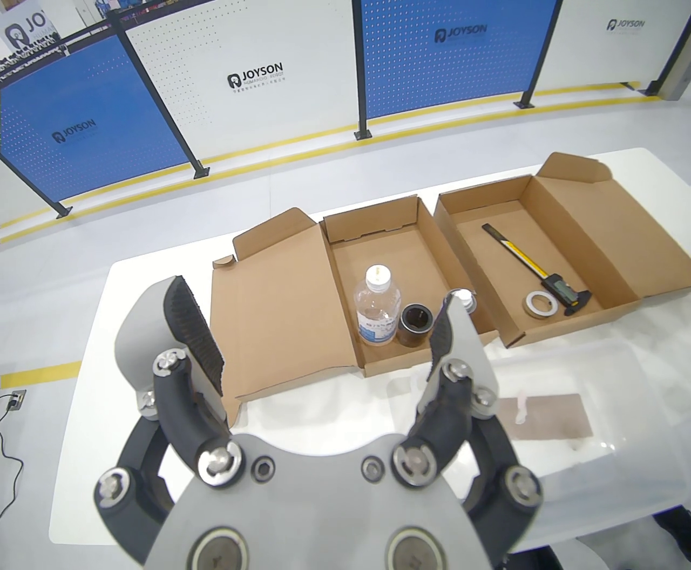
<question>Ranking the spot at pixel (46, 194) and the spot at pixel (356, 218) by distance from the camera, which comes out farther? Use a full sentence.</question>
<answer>When the spot at pixel (46, 194) and the spot at pixel (356, 218) are compared by camera distance, the farther is the spot at pixel (46, 194).</answer>
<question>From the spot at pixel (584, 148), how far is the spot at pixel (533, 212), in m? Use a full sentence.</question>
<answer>As the crow flies, the spot at pixel (584, 148) to the spot at pixel (533, 212) is 2.247 m.</answer>
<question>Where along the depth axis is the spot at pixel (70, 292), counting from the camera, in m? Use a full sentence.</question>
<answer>From the viewpoint of this photo, the spot at pixel (70, 292) is 1.754 m away.</answer>
